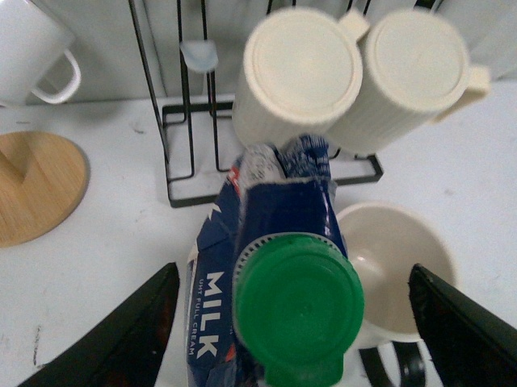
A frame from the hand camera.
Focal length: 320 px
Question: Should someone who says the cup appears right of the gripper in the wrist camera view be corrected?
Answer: no

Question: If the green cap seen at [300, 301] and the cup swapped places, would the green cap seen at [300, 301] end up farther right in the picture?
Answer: yes

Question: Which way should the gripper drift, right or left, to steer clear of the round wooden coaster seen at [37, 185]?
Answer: right

